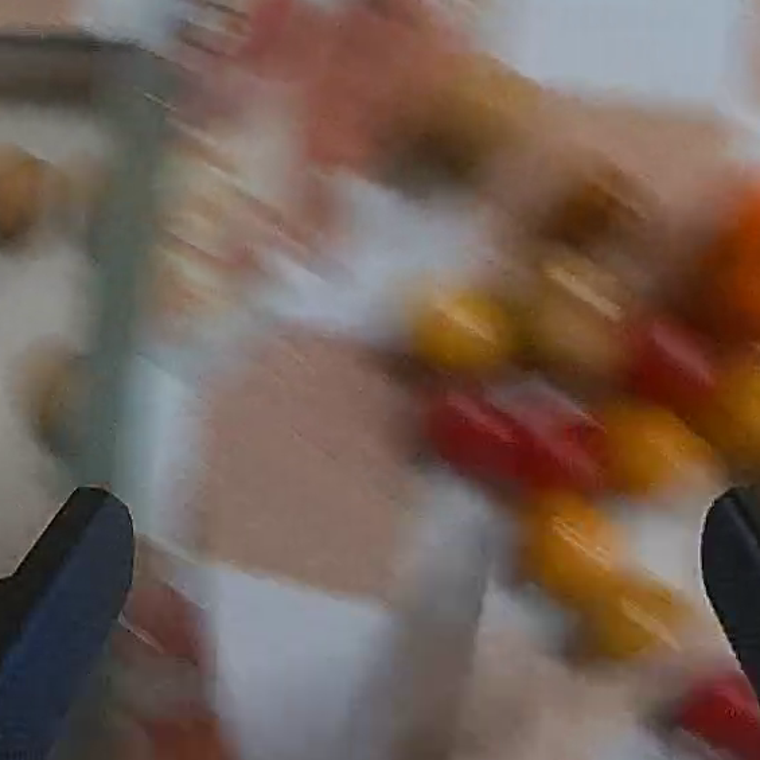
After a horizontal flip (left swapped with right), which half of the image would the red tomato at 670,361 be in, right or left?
left

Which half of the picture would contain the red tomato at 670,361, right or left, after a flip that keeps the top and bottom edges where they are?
left

